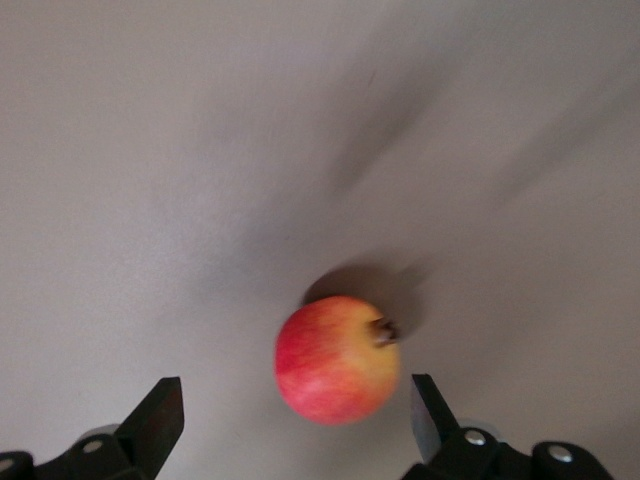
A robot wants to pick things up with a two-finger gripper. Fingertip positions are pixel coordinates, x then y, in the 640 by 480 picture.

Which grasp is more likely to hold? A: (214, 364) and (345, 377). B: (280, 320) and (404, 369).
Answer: B

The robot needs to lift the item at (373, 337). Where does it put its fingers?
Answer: [[265, 345], [405, 363]]

